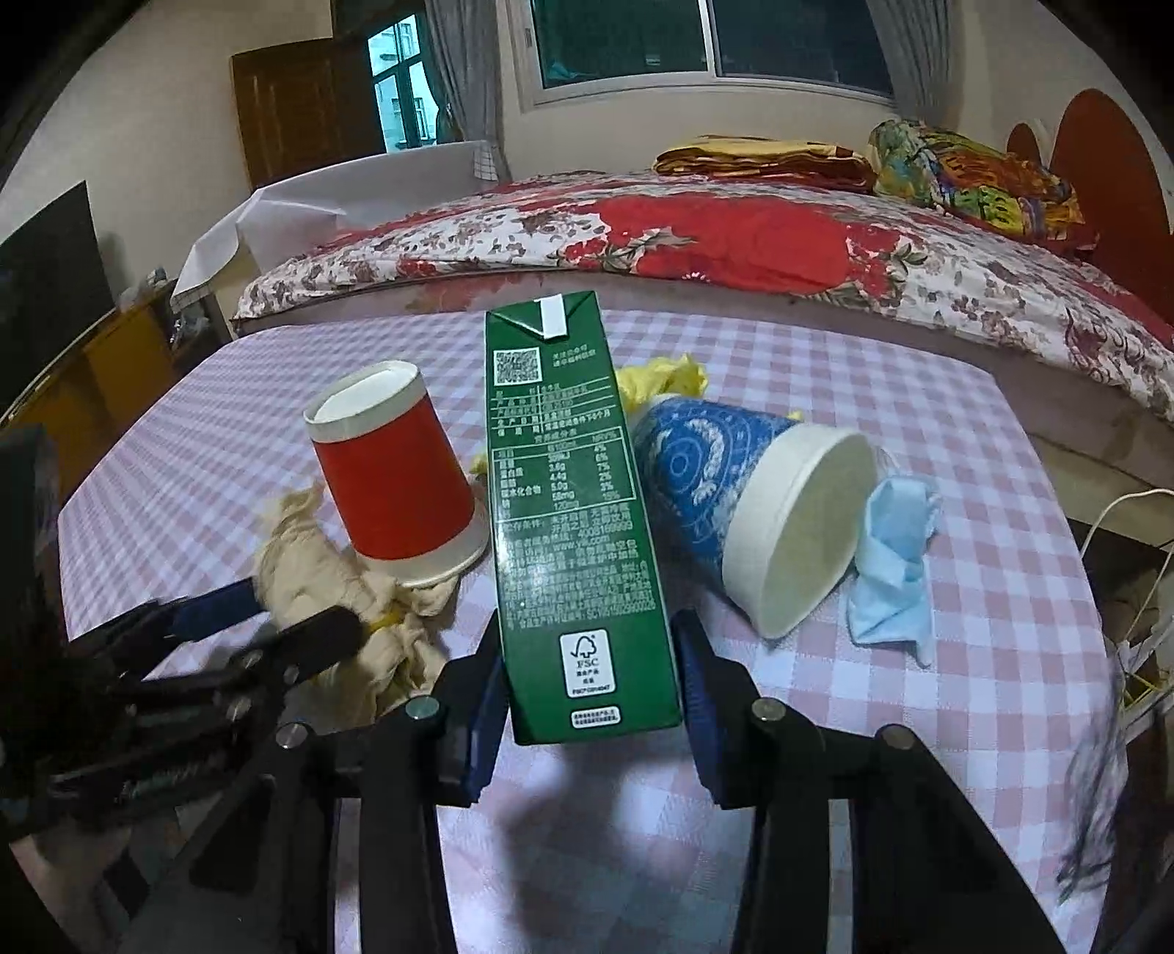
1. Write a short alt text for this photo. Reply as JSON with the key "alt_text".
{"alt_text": "A tabletop with a checked cloth, paper cups and crumpled items in front of a gripper, with a floral-covered bed behind"}
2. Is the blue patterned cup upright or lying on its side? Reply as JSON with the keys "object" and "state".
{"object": "blue patterned cup", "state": "lying on its side"}
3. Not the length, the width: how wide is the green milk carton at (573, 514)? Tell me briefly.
Just about 0.037m.
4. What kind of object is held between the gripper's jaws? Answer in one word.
Carton
